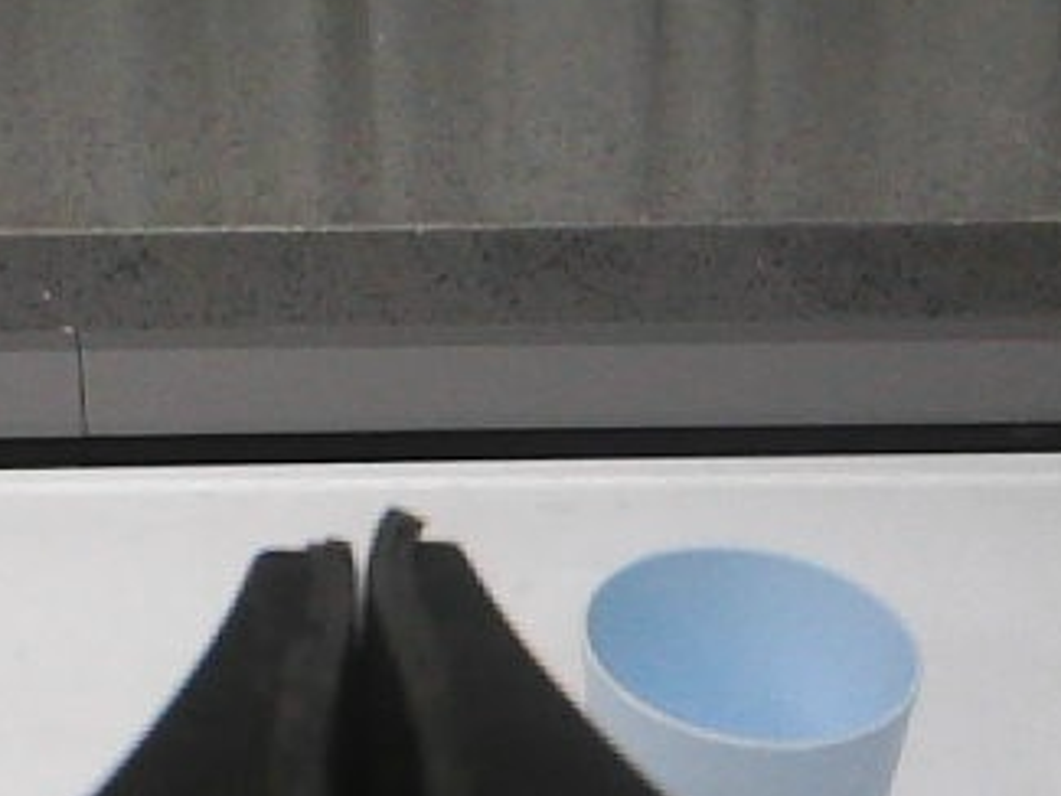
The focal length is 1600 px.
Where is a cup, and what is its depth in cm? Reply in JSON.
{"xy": [752, 696], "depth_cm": 40.8}
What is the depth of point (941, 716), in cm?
46.6
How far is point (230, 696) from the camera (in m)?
0.096
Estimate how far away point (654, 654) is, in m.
0.407
